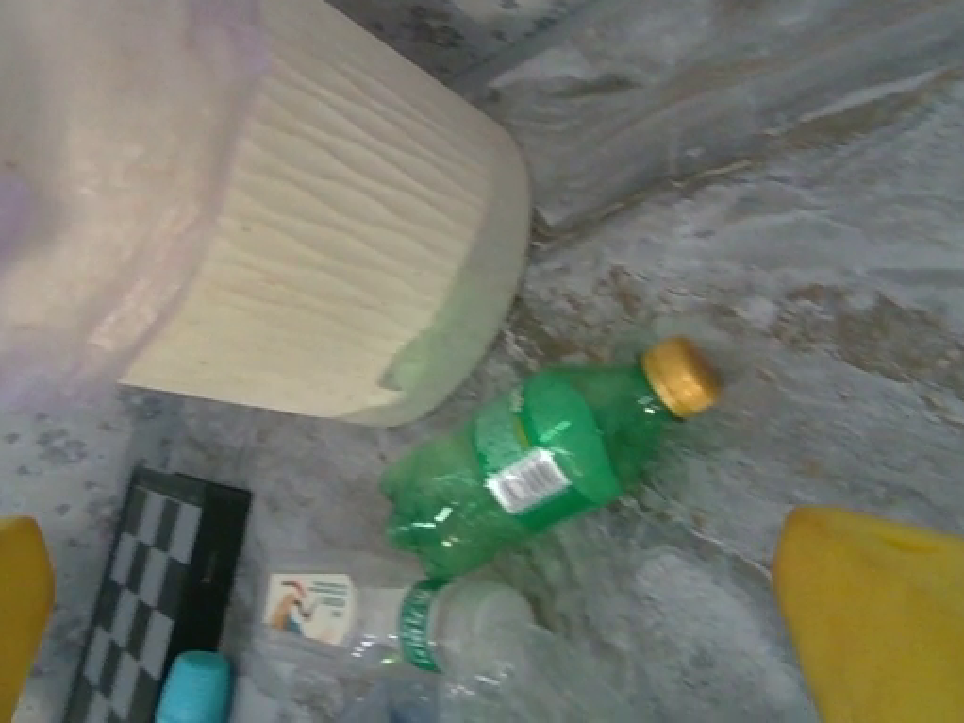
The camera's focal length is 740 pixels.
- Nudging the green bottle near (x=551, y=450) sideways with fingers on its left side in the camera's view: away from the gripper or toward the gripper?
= away from the gripper
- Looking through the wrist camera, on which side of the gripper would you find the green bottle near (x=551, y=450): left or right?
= right
